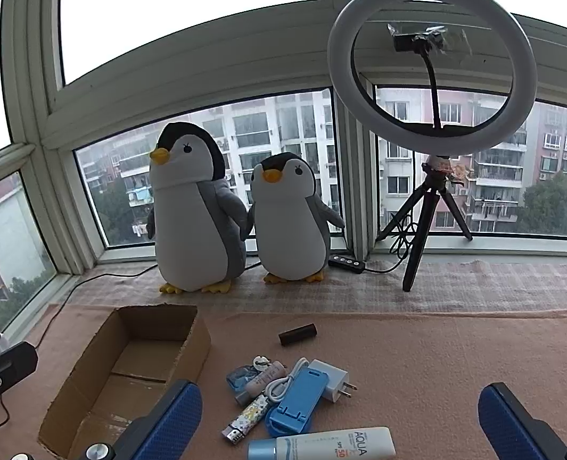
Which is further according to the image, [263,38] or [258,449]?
[263,38]

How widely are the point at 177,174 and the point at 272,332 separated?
0.973ft

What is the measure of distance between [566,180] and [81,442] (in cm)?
94.2

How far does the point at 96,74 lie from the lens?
21.20 inches

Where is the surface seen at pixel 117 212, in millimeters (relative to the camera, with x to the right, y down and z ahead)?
(-427, -59, 771)

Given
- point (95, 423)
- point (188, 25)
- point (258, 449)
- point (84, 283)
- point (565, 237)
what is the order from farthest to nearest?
point (84, 283), point (565, 237), point (188, 25), point (95, 423), point (258, 449)

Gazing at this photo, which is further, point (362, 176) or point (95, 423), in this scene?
point (362, 176)

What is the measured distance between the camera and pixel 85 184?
745 mm

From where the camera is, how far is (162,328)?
463 mm

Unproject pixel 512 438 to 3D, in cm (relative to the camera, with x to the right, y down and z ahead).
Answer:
(6.2, 5.6, 6.0)

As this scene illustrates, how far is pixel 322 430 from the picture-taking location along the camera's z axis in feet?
0.981

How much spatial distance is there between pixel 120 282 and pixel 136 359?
0.298m

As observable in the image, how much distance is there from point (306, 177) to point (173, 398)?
1.458ft

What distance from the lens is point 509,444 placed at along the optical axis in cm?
6.1

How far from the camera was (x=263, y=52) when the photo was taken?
0.459 metres

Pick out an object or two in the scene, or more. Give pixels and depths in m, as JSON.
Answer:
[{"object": "blue cap", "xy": [262, 458], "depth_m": 0.254}, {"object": "blue phone stand", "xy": [295, 400], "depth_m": 0.319}, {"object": "tripod", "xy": [435, 181], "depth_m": 0.457}, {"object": "empty cardboard box", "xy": [124, 387], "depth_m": 0.394}, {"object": "black cylinder", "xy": [298, 334], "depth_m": 0.428}, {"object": "patterned lighter", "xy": [245, 420], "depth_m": 0.317}]

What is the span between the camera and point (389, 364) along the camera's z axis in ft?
1.196

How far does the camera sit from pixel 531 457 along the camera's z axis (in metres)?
0.049
